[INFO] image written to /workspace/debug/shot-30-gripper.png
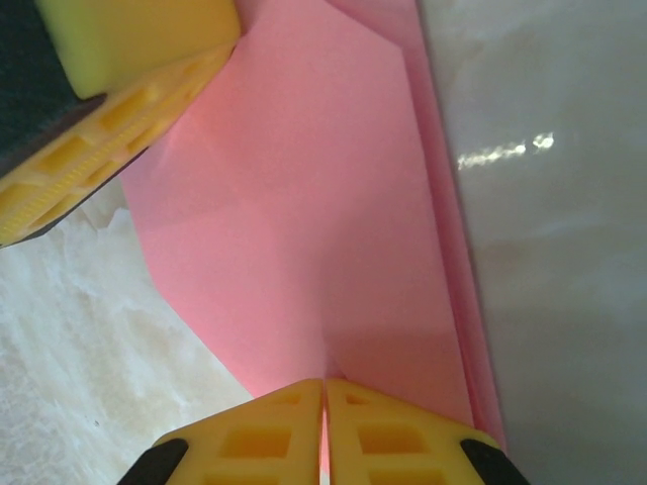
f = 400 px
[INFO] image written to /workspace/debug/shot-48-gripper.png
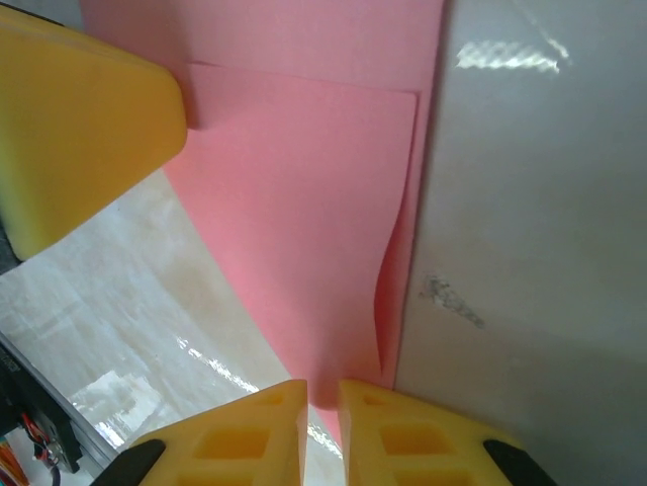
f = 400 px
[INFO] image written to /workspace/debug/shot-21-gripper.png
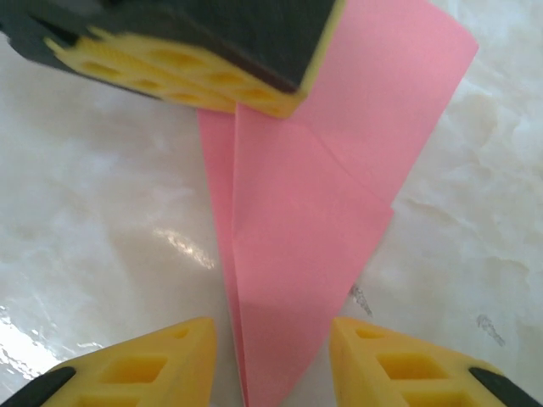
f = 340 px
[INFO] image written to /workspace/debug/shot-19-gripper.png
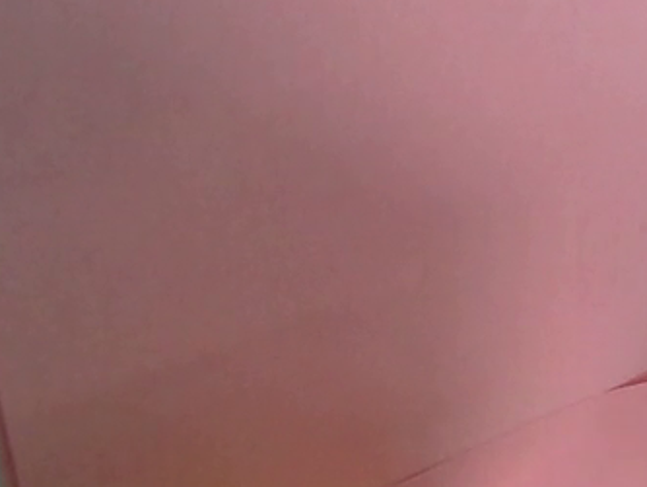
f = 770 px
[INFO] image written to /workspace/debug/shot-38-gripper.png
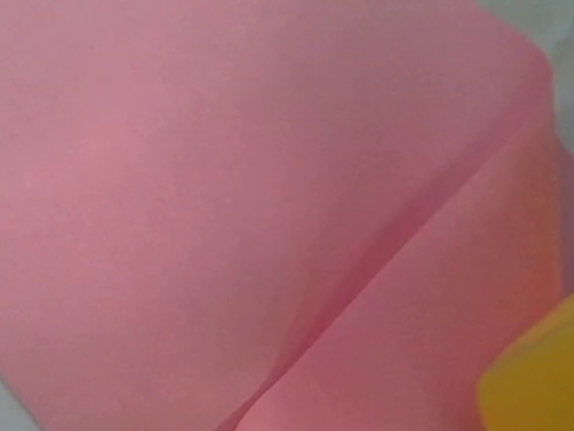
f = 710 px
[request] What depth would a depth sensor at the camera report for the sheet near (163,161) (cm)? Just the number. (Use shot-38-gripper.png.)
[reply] 10.2
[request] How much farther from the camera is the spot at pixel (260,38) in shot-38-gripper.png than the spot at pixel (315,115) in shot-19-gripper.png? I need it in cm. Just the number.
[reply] 4.3
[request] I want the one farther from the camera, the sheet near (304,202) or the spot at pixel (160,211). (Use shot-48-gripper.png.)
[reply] spot at pixel (160,211)
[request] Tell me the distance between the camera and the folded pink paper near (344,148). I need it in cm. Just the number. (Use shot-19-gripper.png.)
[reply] 7.2
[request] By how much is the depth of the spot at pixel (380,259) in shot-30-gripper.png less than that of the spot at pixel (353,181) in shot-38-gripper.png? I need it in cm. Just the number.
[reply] 3.7
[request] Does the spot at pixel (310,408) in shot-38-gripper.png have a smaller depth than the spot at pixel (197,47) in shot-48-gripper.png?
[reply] No.
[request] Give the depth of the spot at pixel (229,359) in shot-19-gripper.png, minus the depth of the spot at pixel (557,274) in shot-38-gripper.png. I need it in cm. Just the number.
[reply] -4.8
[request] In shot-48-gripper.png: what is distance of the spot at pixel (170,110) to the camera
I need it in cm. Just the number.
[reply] 8.0
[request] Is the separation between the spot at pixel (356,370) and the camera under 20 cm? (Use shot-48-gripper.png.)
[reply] Yes.
